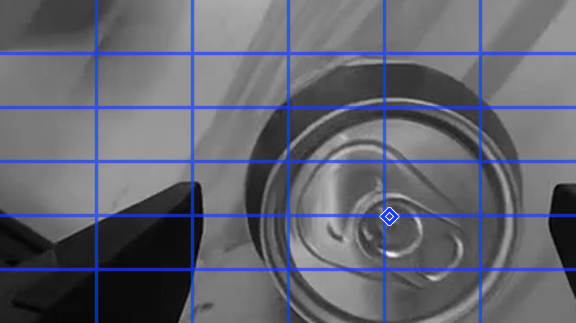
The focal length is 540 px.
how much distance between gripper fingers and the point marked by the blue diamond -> approximately 4mm
